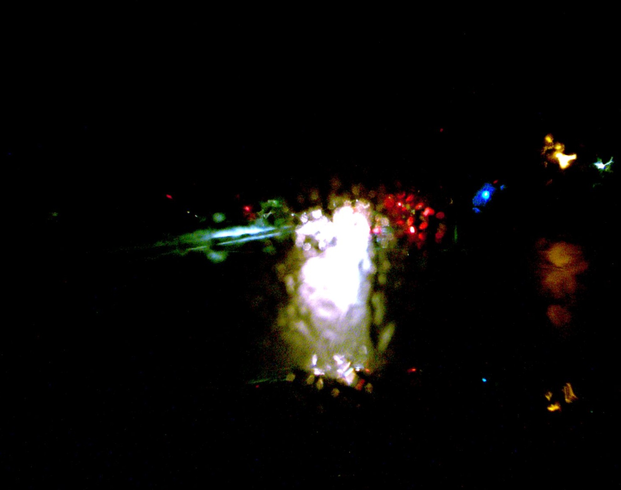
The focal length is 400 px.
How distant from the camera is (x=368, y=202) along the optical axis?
1227 cm

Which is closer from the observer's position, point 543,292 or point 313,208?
point 543,292

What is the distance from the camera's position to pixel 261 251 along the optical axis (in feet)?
55.0

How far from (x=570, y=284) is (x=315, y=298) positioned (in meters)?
5.04

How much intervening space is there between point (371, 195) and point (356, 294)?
547 cm

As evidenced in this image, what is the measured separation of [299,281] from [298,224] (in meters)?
12.8

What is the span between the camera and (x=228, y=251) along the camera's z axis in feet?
55.0

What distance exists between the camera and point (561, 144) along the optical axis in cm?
1887

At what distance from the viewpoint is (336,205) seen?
2141cm

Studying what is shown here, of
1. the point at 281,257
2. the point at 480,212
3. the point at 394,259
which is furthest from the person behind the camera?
the point at 480,212

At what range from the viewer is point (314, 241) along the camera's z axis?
2154cm

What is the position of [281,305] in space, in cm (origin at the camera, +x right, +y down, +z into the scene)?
(-45, 98, 696)

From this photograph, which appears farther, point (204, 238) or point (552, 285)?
point (204, 238)

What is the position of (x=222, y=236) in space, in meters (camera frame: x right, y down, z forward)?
(-4.42, -0.45, 21.75)

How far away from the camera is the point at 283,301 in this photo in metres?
7.22

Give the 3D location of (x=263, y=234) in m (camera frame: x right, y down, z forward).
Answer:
(-3.06, -0.70, 27.77)

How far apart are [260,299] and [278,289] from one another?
80cm

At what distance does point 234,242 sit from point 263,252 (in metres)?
6.97

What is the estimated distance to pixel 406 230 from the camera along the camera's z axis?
12.2 m

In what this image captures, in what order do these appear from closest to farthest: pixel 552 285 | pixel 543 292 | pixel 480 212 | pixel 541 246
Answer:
pixel 543 292 < pixel 552 285 < pixel 541 246 < pixel 480 212

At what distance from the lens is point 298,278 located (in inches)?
383

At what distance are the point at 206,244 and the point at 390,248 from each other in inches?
400

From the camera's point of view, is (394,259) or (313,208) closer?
(394,259)
